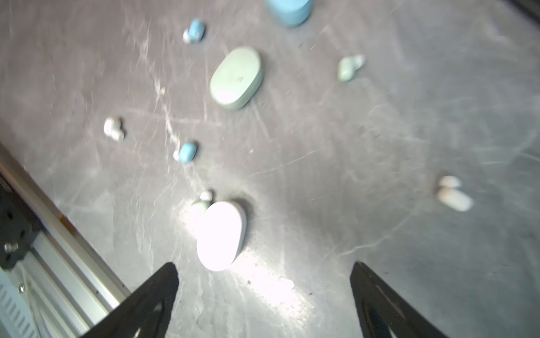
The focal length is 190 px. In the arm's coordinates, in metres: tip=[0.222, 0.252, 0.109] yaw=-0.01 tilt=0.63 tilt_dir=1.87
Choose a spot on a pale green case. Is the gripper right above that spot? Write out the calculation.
Pale green case: at (235, 82)
Spot straight below the gripper: (282, 230)
Gap right in the picture ≈ -0.042 m
Gap up in the picture ≈ 0.136 m
Picture right, in the arm's axes = (cos(yaw), sin(yaw)) = (cos(-0.01), sin(-0.01)) = (1.000, -0.010)
Picture up, in the arm's axes = (-sin(yaw), cos(yaw)) = (0.010, 1.000)
Move = gap right × picture right + gap up × picture up = -0.042 × (1.000, -0.010) + 0.136 × (0.010, 1.000) = (-0.041, 0.136) m
Target = tip + move = (0.222, 0.252) + (-0.041, 0.136) = (0.181, 0.388) m
Length of the move = √((-0.041)² + 0.136²) = 0.142 m
Lined up (within 0.02 m)? 0.142 ≥ 0.02, so no
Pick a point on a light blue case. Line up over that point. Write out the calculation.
Light blue case: at (291, 12)
Spot straight below the gripper: (282, 230)
Gap right in the picture ≈ 0.014 m
Gap up in the picture ≈ 0.201 m
Picture right, in the arm's axes = (cos(yaw), sin(yaw)) = (cos(-0.01), sin(-0.01)) = (1.000, -0.010)
Picture up, in the arm's axes = (-sin(yaw), cos(yaw)) = (0.010, 1.000)
Move = gap right × picture right + gap up × picture up = 0.014 × (1.000, -0.010) + 0.201 × (0.010, 1.000) = (0.016, 0.201) m
Target = tip + move = (0.222, 0.252) + (0.016, 0.201) = (0.238, 0.453) m
Length of the move = √(0.016² + 0.201²) = 0.202 m
Lined up already (within 0.02 m)? 0.202 ≥ 0.02, so no
